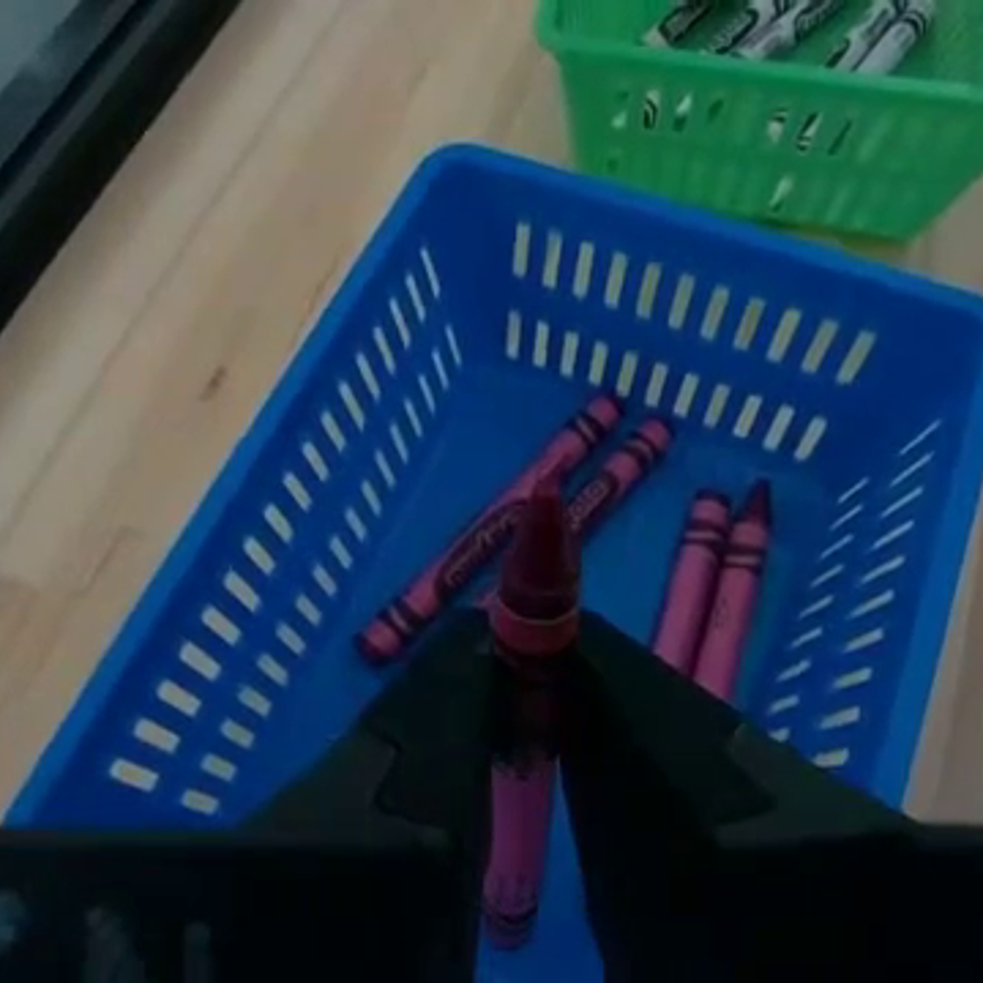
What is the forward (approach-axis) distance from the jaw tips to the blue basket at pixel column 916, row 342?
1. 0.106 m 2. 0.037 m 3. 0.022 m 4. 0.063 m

4

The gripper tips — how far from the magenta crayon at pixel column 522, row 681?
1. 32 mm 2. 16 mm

2

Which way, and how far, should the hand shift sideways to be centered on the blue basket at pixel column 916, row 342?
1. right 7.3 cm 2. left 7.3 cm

1

